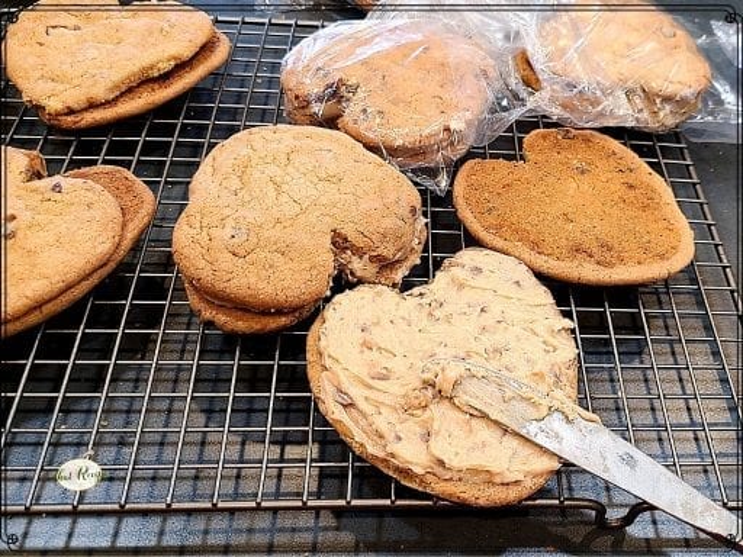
Q1. Any idea how wide the golden brown cookie at column 421, row 335 is?
A) 0.085 metres
B) 0.055 metres
C) 0.133 metres
D) 0.035 metres
A1. A

Q2. Please check if the stacked cookie at column 292, row 225's width goes beyond 0.2 metres.
A) Yes
B) No
A2. B

Q3. What's the distance from my viewpoint to the plastic bag at column 398, row 90?
A) 0.308 metres
B) 1.164 metres
C) 0.747 metres
D) 0.480 metres
A3. D

Q4. Estimate how far from the lens the golden brown cookie at column 421, row 335 is.
A) 0.399 metres
B) 1.858 metres
C) 0.861 metres
A4. A

Q5. Find the distance between the stacked cookie at column 292, row 225 and the camera.
A) 0.192 metres
B) 0.920 metres
C) 0.420 metres
D) 0.088 metres
A5. C

